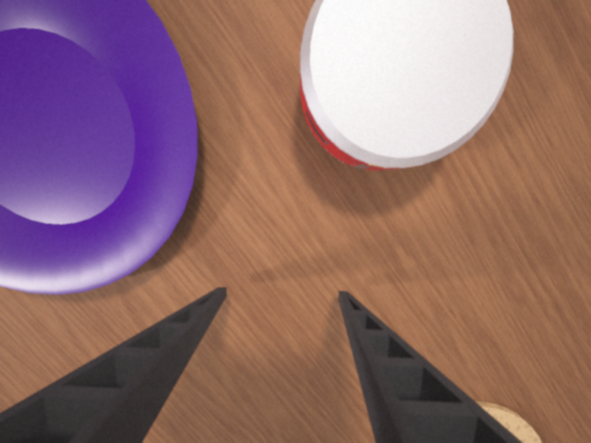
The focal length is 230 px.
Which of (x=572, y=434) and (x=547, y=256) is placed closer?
(x=547, y=256)

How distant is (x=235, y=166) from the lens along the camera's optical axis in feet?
0.439

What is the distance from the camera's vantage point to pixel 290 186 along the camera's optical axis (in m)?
0.135

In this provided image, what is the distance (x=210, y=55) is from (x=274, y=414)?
0.747ft

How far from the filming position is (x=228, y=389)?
16.0 cm

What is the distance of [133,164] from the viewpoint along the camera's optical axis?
0.130 m

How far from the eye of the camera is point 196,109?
0.129 metres

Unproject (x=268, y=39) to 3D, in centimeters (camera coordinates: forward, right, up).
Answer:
(12.2, -1.4, 9.5)

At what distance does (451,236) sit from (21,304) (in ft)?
0.895

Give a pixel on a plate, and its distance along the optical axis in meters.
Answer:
[89, 141], 0.129 meters

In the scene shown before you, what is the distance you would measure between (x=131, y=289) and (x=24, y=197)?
78 mm

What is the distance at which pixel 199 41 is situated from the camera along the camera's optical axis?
12.3 cm

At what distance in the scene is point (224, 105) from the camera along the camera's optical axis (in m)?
0.128

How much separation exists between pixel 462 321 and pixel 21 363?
293 mm

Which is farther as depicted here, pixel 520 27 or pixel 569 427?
pixel 569 427

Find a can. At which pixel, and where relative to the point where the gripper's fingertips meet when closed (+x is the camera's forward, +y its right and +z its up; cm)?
(402, 77), offset (-4.2, 4.9, 9.8)

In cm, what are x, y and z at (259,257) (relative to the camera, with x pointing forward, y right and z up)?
(14.3, -2.2, -2.2)

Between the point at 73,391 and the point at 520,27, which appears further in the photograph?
the point at 520,27

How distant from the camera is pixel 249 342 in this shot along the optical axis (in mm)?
153
